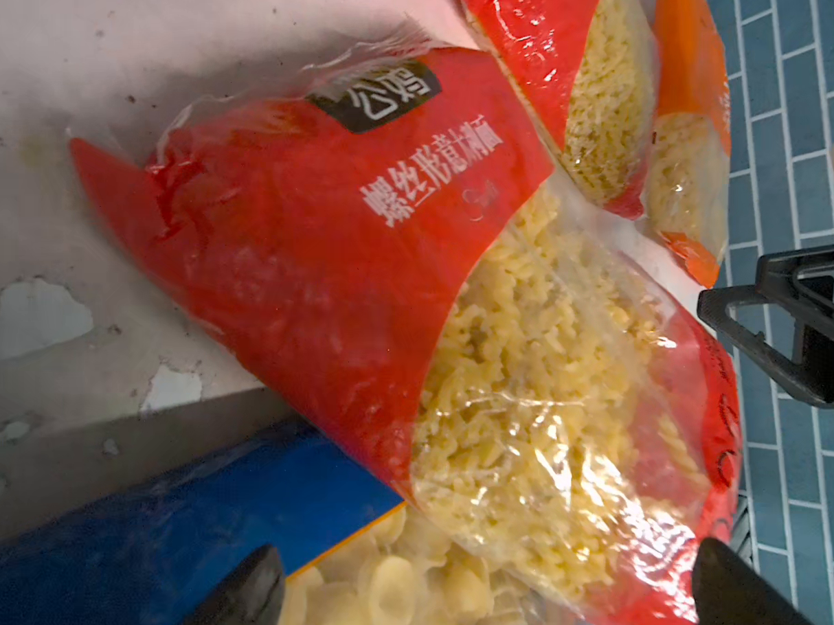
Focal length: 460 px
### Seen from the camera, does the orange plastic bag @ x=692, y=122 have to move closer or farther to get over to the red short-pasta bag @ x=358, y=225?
closer

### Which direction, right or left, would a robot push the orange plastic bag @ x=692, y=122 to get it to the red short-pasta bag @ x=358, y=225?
left

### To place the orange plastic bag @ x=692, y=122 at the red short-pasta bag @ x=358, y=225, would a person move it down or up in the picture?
down

